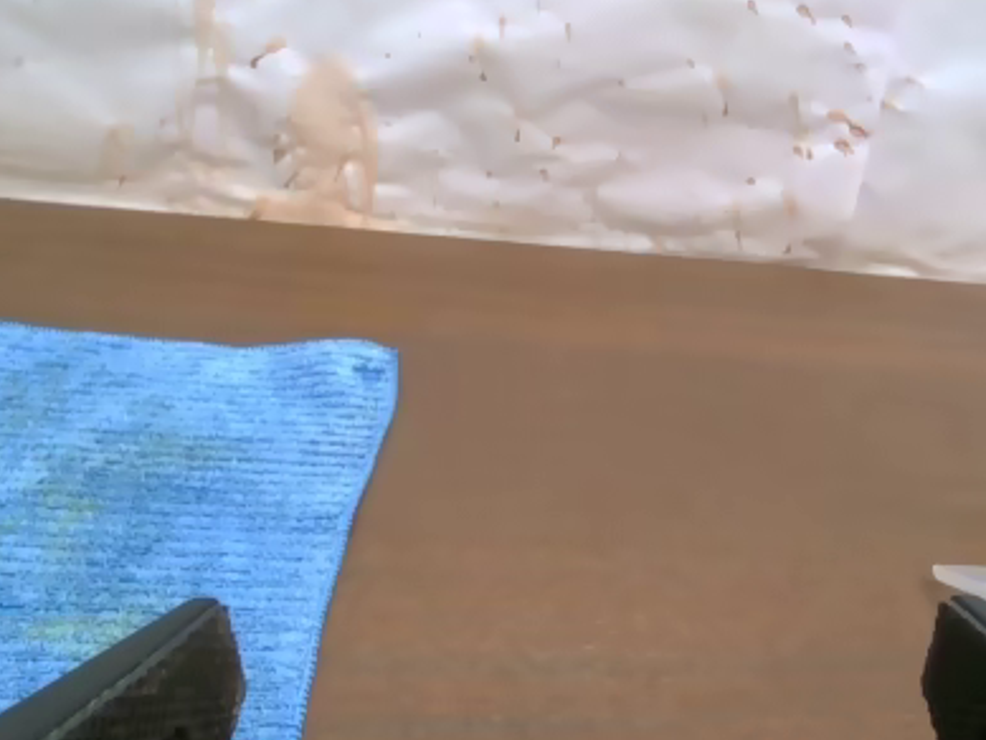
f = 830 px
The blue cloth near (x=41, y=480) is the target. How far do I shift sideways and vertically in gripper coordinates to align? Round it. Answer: You'd move 23 cm left and 13 cm down.
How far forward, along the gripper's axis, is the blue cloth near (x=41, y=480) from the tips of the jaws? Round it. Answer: 19 cm in the pointing direction.
